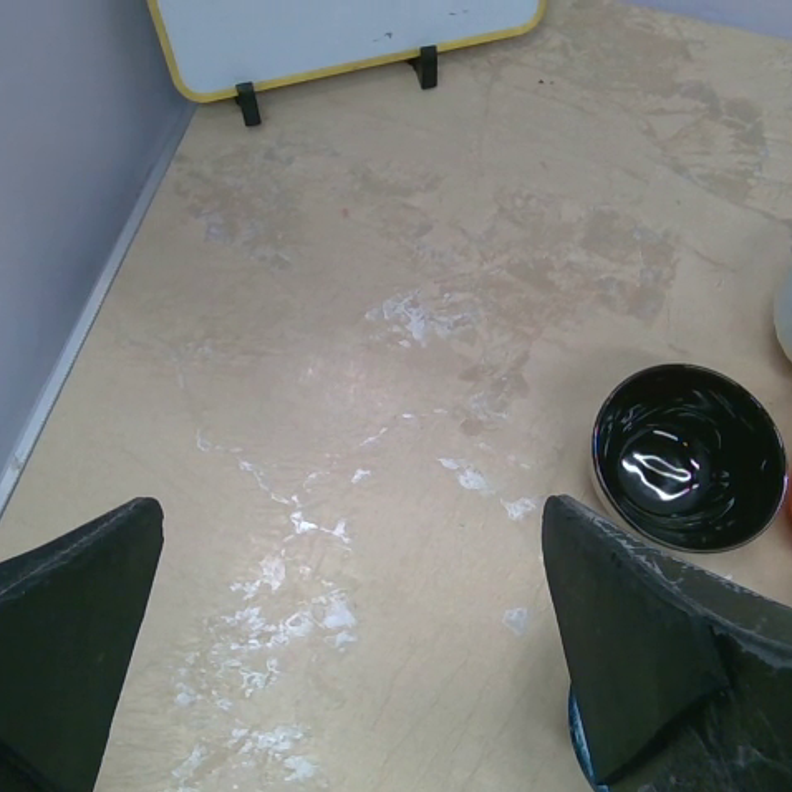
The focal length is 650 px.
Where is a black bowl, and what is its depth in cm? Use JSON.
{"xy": [688, 456], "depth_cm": 40.7}
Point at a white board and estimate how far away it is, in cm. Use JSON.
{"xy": [221, 45], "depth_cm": 46.8}
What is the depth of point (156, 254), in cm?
47.4
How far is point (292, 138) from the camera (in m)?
0.506
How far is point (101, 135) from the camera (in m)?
0.472
